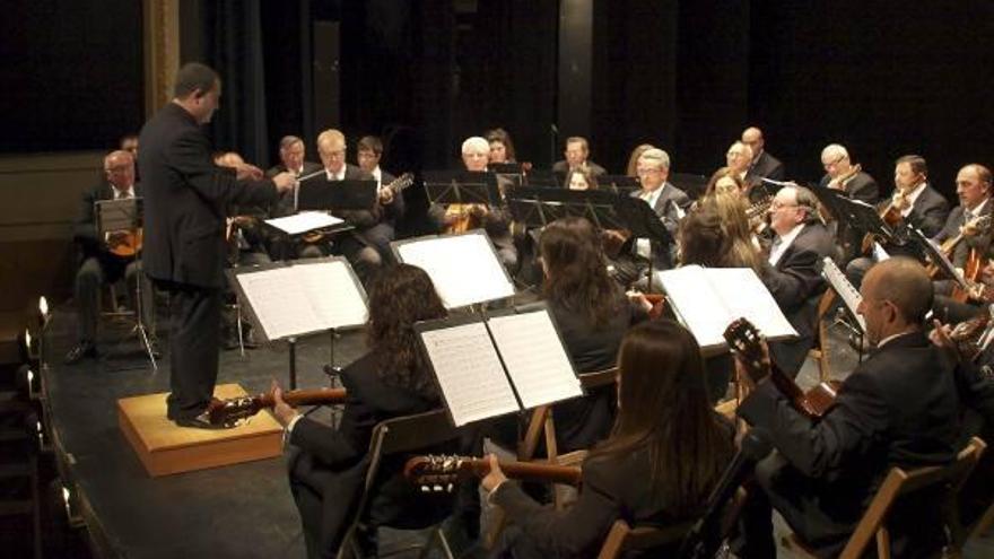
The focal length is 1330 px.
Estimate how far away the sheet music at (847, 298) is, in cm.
490.6
